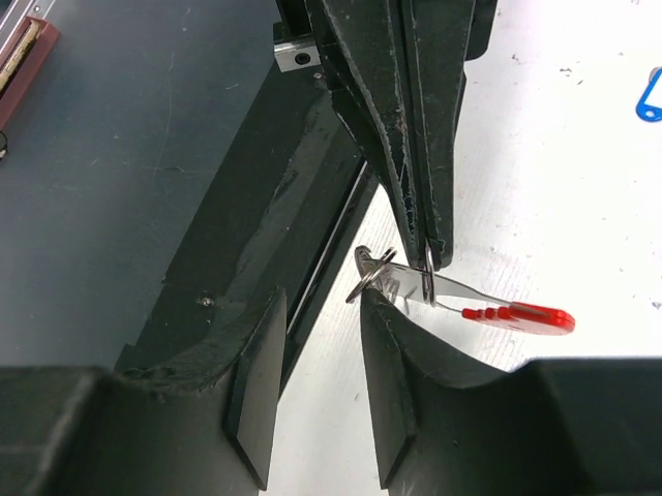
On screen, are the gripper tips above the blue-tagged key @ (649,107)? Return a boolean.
false
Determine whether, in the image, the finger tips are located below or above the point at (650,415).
above
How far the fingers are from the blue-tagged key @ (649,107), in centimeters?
32.7 centimeters
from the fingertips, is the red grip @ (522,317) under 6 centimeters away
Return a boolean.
false
